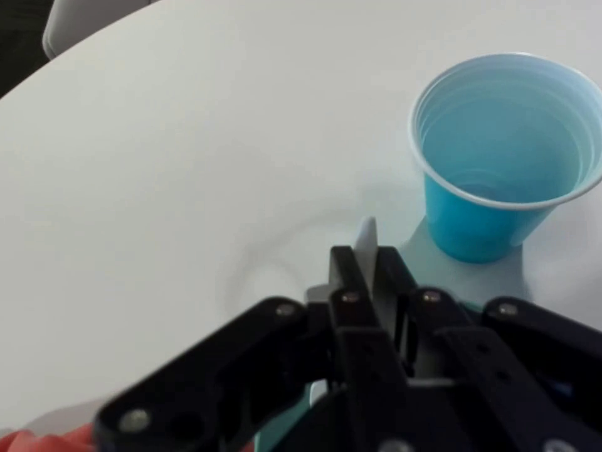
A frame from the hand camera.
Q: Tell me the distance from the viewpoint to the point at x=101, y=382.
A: 33.9 cm.
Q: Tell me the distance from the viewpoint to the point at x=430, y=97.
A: 25.7 cm.
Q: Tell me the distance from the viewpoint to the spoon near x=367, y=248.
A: 17.2 cm.
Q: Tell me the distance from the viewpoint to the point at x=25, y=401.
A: 34.2 cm.
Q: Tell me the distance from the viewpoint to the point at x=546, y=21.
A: 41.6 cm.
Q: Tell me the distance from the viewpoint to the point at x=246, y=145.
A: 41.4 cm.
